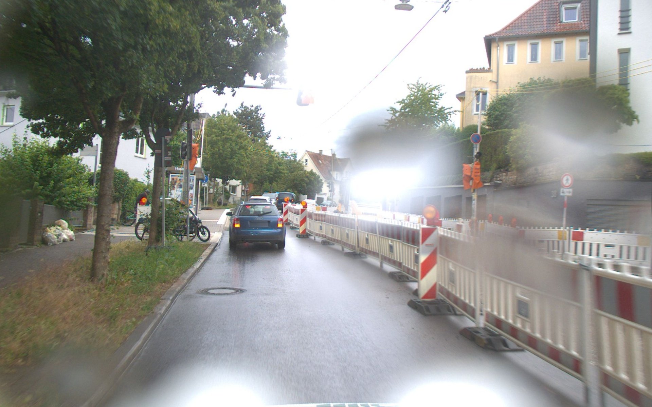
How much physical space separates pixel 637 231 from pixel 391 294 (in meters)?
10.5

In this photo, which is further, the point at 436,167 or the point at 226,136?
the point at 226,136

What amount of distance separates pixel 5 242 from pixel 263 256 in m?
6.31

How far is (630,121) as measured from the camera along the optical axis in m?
18.8

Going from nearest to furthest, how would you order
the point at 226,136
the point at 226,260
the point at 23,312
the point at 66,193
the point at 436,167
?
the point at 23,312 < the point at 226,260 < the point at 66,193 < the point at 436,167 < the point at 226,136

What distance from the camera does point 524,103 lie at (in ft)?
110

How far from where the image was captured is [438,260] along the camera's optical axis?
7996mm

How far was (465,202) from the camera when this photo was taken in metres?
26.1

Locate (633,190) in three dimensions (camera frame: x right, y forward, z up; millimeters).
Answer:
(9720, 17665, 300)

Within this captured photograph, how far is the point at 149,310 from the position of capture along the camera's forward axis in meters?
7.03

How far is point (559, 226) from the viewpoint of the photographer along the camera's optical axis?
61.0 ft

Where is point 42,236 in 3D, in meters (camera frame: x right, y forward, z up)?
(-8.19, 15.57, -0.98)

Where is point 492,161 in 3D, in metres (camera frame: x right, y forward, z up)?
(7.18, 24.41, 1.64)

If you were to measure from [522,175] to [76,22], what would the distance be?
62.5ft

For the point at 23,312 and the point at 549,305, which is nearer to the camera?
the point at 549,305

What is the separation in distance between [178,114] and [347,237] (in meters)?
5.92

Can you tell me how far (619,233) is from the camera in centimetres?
1615

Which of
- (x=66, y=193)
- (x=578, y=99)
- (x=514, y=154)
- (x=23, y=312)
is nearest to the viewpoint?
(x=23, y=312)

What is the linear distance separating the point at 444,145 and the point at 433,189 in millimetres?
5598

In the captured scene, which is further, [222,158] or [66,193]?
[222,158]

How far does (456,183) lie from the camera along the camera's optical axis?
27.8m

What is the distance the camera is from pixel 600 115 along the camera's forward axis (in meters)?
18.7

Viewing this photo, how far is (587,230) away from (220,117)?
127ft
